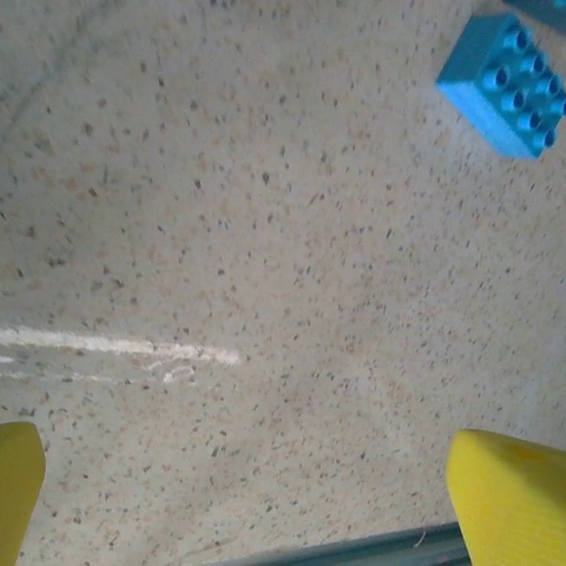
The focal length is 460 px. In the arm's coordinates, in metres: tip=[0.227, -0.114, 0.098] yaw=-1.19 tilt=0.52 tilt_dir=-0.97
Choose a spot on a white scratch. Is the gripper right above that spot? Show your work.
White scratch: pixel (72, 343)
Where the gripper would land: (126, 300)
Error right in the image ≈ -0.020 m
Error up in the image ≈ -0.013 m
Image right, in the arm's axes = (cos(yaw), sin(yaw)) = (cos(-1.19), sin(-1.19)) = (0.372, -0.928)
Image up, in the arm's axes = (-sin(yaw), cos(yaw)) = (0.928, 0.372)
Move = error right × image right + error up × image up = -0.020 × (0.372, -0.928) + (-0.013) × (0.928, 0.372) = (-0.020, 0.014) m
Target = tip + move = (0.227, -0.114) + (-0.020, 0.014) = (0.207, -0.100) m
Length of the move = √((-0.020)² + 0.014²) = 0.024 m
Lined up (within 0.02 m)? 0.024 ≥ 0.02, so no
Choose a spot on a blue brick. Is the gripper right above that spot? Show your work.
Blue brick: pixel (506, 85)
Where the gripper would land: (126, 300)
Error right in the image ≈ 0.156 m
Error up in the image ≈ 0.073 m
Image right, in the arm's axes = (cos(yaw), sin(yaw)) = (cos(-1.19), sin(-1.19)) = (0.372, -0.928)
Image up, in the arm's axes = (-sin(yaw), cos(yaw)) = (0.928, 0.372)
Move = error right × image right + error up × image up = 0.156 × (0.372, -0.928) + 0.073 × (0.928, 0.372) = (0.126, -0.118) m
Target = tip + move = (0.227, -0.114) + (0.126, -0.118) = (0.353, -0.232) m
Length of the move = √(0.126² + (-0.118)²) = 0.173 m
Lined up (within 0.02 m)? 0.173 ≥ 0.02, so no
